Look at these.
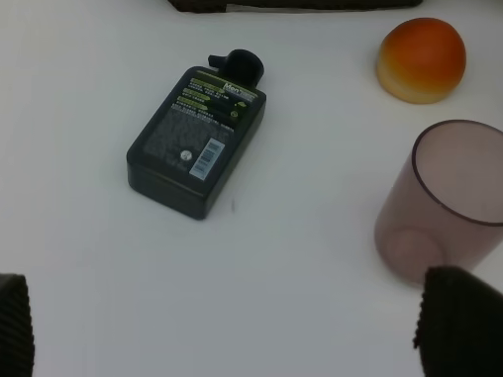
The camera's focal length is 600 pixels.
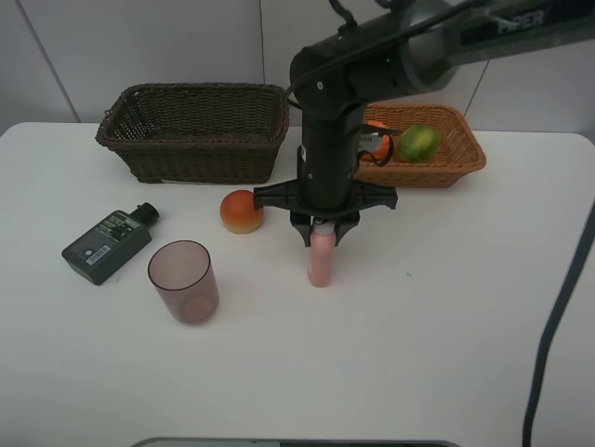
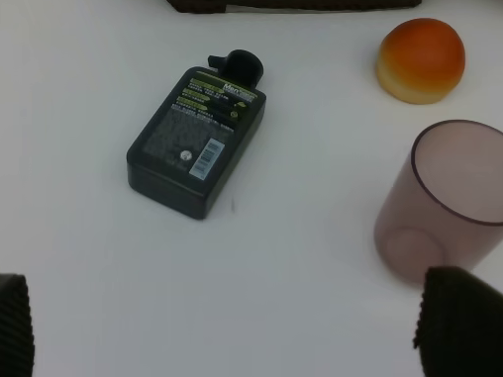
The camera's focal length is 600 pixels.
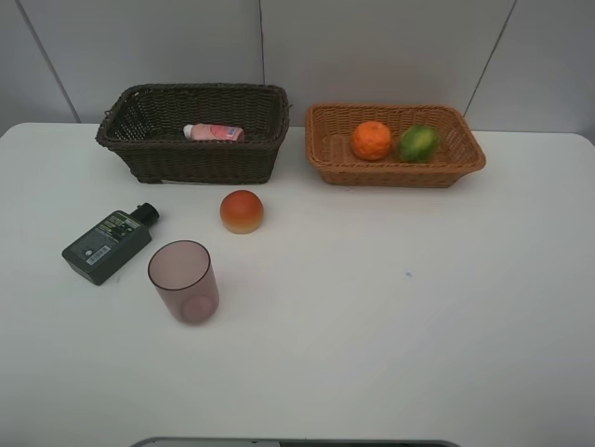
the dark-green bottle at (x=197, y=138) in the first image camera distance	406 mm
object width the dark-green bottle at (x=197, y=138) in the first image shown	65 mm
